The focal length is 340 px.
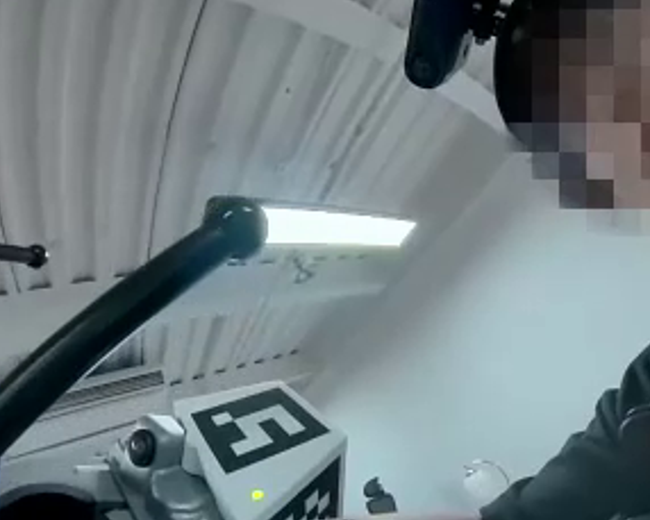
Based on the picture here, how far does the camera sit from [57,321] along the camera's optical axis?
1.610 m

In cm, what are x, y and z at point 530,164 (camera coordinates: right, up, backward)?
(138.8, 71.7, -219.9)

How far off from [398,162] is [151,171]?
5.210ft

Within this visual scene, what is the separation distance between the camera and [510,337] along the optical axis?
231.9 cm

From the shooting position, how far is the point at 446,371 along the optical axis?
2739 millimetres

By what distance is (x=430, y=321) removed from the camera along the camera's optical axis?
2855mm

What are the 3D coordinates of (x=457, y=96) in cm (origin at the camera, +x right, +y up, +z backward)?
(69.0, 90.5, -177.7)

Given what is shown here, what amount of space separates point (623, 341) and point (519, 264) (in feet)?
2.893

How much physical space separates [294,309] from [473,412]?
194.6cm

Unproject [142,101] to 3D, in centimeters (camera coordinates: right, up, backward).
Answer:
(-75.3, 69.5, -136.5)

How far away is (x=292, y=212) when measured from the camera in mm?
1445

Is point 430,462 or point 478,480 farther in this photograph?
point 430,462

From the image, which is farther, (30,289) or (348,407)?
(348,407)

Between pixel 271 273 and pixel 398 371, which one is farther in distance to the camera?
pixel 398 371

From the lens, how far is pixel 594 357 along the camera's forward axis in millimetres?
1851

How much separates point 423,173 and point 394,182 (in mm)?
279

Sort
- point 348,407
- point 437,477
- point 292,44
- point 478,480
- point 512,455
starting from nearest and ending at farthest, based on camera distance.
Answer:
point 478,480 → point 292,44 → point 512,455 → point 437,477 → point 348,407

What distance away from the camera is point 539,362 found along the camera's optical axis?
7.009 ft

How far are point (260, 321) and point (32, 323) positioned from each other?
6.426 ft

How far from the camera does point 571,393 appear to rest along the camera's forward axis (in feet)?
6.355

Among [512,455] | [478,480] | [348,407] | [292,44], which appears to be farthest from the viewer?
[348,407]

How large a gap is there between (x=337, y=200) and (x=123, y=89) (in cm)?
150.1

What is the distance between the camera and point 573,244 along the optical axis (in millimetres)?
1989
